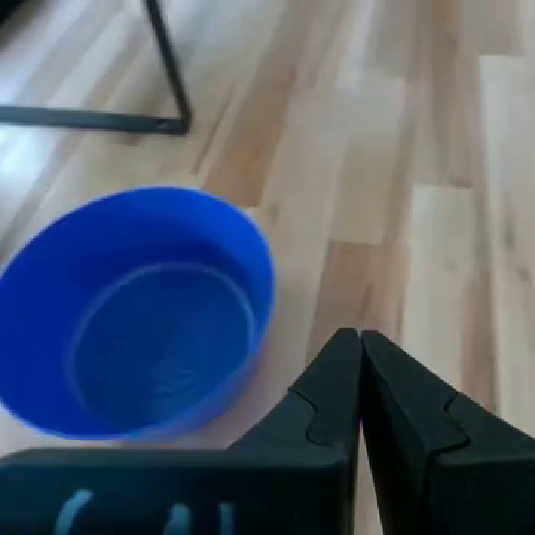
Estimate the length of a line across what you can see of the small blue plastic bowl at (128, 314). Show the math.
True size ≈ 10.9 cm
Opposite edges: (127, 192), (127, 437)
Size in the image = 437 − 192 = 245 px
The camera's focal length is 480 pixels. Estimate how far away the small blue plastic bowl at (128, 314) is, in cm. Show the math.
Depth = focal length × true size ÷ size in the image = 480 × 10.9 ÷ 245 = 21.4 cm
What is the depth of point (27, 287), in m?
0.207
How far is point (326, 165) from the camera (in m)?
0.291
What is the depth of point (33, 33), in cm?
39.2
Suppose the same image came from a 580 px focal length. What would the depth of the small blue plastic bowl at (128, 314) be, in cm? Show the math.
Depth = focal length × true size ÷ size in the image = 580 × 10.9 ÷ 245 = 25.8 cm
